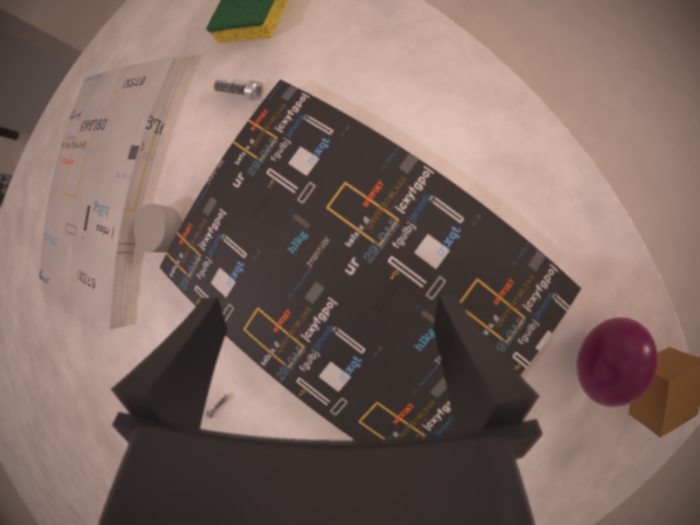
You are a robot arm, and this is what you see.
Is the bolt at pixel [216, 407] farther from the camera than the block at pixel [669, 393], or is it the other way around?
bolt
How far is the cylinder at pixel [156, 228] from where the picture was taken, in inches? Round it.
8
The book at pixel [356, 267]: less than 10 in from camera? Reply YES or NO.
YES
